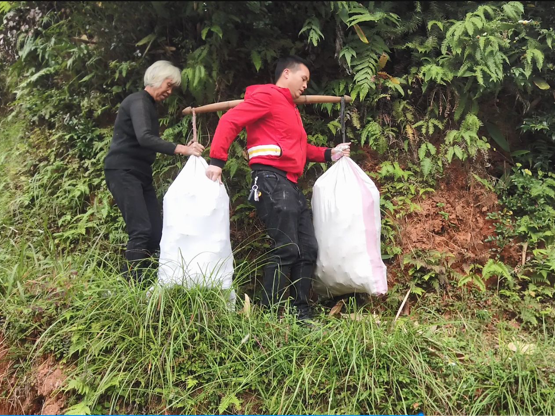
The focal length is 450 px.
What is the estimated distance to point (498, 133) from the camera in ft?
13.7

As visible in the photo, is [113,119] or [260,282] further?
[113,119]

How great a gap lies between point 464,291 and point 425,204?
0.83 metres

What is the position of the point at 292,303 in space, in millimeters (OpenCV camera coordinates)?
(113, 693, 3284)

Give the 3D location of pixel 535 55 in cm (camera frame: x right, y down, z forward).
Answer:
(221, -131, 378)

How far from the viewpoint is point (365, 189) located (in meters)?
3.38

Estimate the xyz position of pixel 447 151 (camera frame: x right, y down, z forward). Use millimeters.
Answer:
(1527, -504, 3994)

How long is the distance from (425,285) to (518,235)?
97 cm

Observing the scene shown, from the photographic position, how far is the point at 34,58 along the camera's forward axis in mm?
5295

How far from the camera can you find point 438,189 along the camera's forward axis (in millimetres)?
4048

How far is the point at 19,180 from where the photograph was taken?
484 cm

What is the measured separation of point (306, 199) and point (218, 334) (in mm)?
1284

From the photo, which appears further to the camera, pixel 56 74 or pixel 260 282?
pixel 56 74

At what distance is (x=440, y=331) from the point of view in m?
3.13

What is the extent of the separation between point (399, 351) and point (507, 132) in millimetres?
2688

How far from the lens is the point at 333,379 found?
2.69m

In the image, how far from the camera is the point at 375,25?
4195 millimetres

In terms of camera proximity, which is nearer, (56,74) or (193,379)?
(193,379)

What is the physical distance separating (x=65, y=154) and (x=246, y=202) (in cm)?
215

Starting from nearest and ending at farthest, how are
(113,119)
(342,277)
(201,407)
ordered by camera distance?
(201,407) < (342,277) < (113,119)

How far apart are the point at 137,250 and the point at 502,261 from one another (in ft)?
9.83

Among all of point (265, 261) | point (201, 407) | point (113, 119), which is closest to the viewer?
point (201, 407)

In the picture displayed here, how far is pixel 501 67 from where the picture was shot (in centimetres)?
381
